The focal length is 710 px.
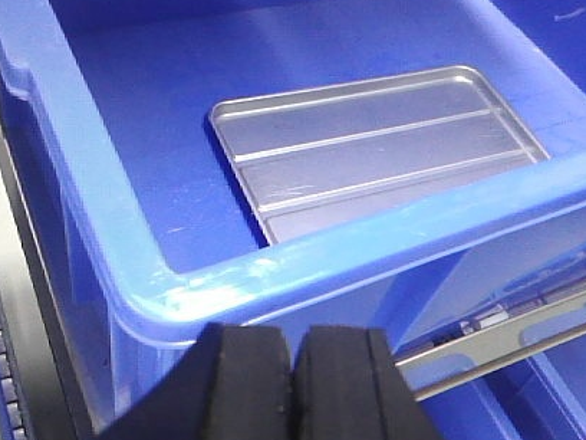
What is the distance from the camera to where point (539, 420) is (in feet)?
3.022

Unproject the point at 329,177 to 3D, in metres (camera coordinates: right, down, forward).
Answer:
(0.025, -0.030, 0.494)

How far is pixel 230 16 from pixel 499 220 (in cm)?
38.4

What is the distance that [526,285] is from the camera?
43.0 centimetres

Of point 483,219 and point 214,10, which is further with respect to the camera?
point 214,10

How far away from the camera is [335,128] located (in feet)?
1.734

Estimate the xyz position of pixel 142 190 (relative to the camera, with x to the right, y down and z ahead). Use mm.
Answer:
(-95, -19, 446)

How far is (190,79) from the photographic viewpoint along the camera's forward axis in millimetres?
520

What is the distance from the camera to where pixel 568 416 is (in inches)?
34.20

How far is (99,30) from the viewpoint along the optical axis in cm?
53.0

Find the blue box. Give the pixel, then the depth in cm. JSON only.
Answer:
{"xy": [267, 286], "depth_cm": 21.5}

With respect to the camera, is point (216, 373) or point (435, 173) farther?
point (435, 173)

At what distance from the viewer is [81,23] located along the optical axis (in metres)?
0.517

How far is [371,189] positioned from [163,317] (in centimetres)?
31.1

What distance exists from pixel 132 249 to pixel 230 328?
10.8cm

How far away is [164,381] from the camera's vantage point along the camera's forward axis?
0.095 m
